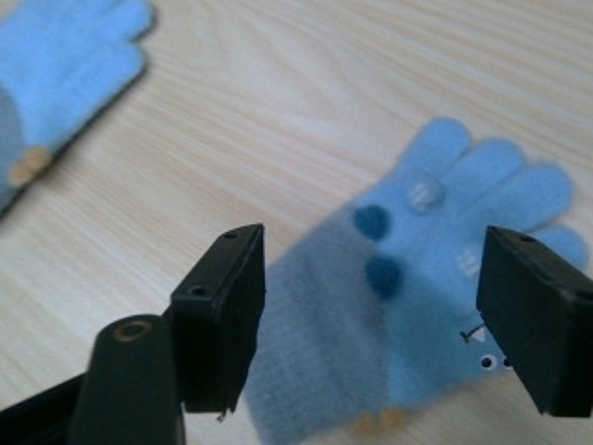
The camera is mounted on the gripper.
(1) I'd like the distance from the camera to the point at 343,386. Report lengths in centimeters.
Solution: approximately 12.6 centimeters
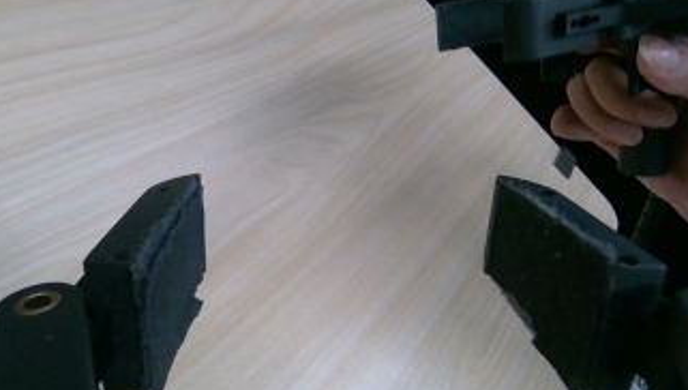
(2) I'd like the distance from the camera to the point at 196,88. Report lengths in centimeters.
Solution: approximately 28.6 centimeters
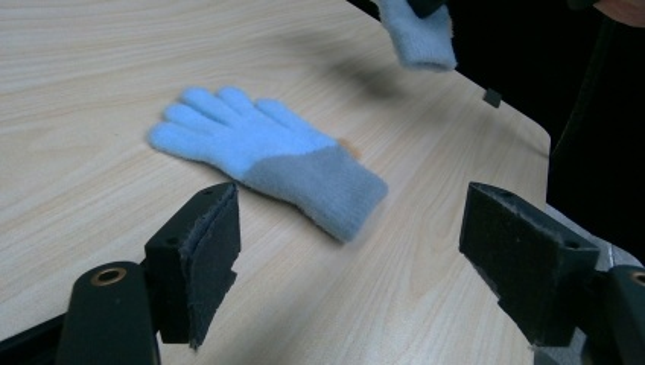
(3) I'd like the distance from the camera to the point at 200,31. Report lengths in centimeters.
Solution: approximately 27.0 centimeters
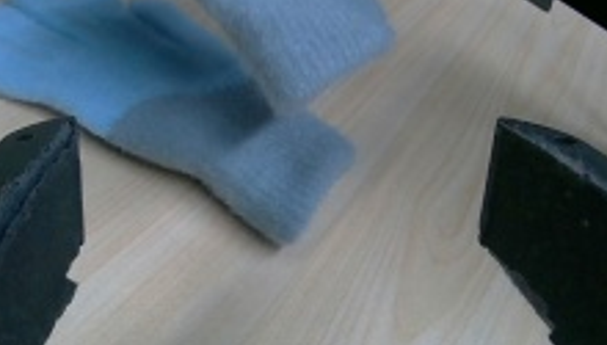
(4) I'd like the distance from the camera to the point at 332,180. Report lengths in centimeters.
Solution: approximately 19.8 centimeters
